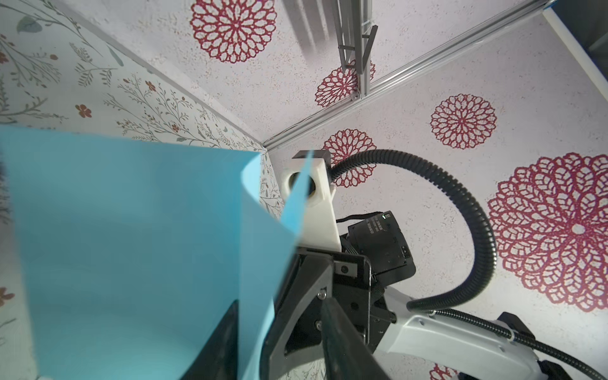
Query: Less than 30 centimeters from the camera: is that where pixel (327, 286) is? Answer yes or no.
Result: yes
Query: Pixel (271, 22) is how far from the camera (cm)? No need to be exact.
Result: approximately 44 centimeters
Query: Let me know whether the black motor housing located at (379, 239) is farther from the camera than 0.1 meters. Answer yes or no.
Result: yes
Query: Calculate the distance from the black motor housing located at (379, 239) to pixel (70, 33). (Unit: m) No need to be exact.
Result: approximately 0.46 meters
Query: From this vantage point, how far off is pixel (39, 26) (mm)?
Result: approximately 249 millimeters
